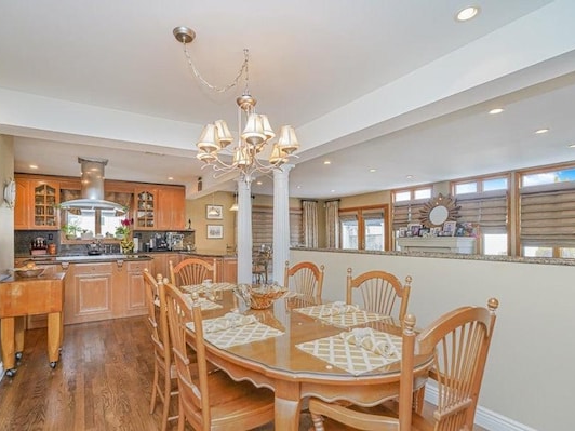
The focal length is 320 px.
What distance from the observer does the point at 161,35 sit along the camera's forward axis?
1.85 meters

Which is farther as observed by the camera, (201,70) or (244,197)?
(244,197)

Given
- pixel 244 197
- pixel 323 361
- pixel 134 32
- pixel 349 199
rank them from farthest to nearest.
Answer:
pixel 349 199, pixel 244 197, pixel 134 32, pixel 323 361

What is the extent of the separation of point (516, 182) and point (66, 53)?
690 cm

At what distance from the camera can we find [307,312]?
6.89 ft

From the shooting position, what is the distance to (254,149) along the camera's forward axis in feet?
7.19

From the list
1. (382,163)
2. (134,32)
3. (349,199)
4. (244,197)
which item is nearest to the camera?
(134,32)

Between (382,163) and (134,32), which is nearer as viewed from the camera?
(134,32)

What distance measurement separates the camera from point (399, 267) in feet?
9.58

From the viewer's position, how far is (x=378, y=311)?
2447mm

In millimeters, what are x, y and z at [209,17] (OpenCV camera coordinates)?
(-425, -1067, 1710)

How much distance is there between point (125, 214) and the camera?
20.9 ft

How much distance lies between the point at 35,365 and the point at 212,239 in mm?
4975

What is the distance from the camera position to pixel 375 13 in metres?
1.71

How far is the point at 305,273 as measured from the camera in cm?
315

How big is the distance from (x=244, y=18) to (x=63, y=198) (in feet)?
18.9

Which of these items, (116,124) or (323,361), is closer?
(323,361)

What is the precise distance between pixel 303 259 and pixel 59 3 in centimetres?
333

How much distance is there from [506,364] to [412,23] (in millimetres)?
2213

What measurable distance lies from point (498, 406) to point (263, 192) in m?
6.99

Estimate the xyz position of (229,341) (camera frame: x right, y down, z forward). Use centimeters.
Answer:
(-28, 61, 154)

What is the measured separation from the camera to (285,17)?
1.73m

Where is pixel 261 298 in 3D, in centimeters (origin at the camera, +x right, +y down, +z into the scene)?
(-18, 55, 212)
